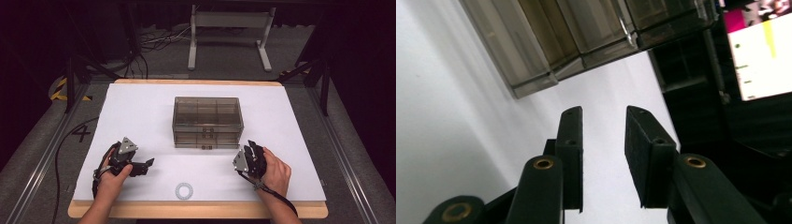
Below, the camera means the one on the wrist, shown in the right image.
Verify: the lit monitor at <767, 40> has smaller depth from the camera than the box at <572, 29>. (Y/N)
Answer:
N
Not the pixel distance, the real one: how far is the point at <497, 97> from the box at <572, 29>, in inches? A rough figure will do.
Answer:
2in
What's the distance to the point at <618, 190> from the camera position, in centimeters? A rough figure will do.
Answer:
22cm
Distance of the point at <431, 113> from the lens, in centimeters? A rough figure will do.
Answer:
9cm
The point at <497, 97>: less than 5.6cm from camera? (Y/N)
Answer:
N
